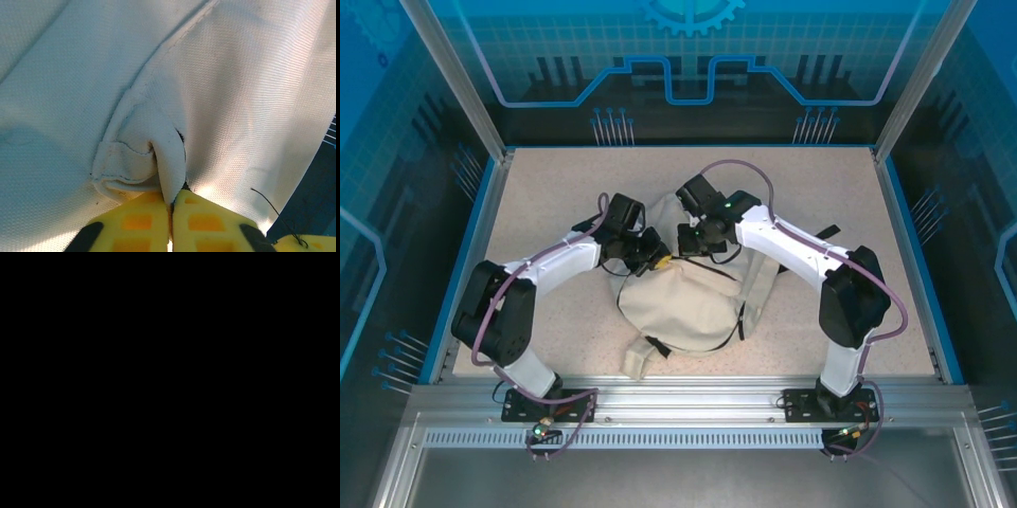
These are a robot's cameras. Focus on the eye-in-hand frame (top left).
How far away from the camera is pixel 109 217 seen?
67 mm

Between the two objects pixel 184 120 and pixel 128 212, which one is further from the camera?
pixel 184 120

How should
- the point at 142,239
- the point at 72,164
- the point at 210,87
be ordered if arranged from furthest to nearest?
the point at 210,87 > the point at 72,164 > the point at 142,239

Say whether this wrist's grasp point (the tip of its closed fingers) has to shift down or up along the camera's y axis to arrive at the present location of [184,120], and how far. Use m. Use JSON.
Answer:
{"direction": "up", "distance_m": 0.037}

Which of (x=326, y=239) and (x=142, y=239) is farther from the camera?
(x=326, y=239)

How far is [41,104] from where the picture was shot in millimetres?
72

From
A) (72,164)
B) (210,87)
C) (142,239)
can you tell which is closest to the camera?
(142,239)

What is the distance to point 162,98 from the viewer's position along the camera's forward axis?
9.0 cm

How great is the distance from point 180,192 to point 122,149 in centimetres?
3.0

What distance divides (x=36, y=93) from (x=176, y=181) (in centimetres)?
6.0

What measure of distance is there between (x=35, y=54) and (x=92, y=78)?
20 millimetres

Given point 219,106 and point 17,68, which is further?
point 219,106

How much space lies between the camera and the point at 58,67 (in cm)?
7.2

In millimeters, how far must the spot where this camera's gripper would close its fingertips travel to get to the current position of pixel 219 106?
51

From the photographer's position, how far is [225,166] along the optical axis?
0.110m

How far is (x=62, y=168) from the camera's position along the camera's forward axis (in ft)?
0.254

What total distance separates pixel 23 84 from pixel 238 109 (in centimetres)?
9.2

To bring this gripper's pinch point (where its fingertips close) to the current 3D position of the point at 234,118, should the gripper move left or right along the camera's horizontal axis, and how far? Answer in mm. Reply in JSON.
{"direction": "right", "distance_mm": 32}

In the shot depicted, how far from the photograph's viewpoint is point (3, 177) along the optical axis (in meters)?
0.069

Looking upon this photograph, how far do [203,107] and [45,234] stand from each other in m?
0.084

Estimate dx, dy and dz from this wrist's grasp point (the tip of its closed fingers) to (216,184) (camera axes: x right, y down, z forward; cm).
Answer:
(2.5, -0.3, 1.7)

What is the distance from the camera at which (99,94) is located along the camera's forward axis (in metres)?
0.080

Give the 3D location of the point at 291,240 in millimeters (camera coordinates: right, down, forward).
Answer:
(61, 56, 100)

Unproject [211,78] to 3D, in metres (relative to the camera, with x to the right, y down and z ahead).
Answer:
(0.021, -0.023, 0.099)

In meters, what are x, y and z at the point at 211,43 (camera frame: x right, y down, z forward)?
(0.020, -0.038, 0.095)

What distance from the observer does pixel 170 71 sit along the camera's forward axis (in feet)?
0.299
